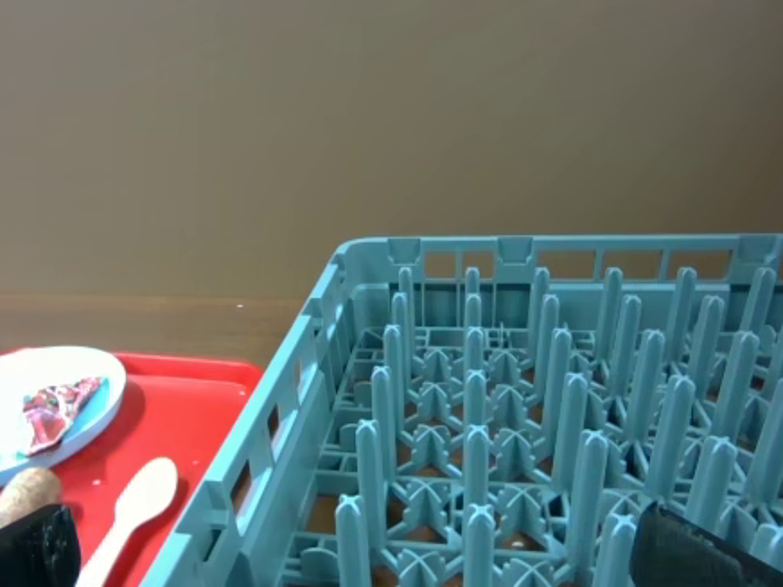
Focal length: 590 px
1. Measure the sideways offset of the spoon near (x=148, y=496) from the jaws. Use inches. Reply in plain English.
That's 5.2 inches left.
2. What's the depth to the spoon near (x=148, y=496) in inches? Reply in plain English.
The depth is 14.4 inches.
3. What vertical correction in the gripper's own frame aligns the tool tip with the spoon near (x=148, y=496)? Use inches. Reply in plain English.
Go 7.2 inches down.
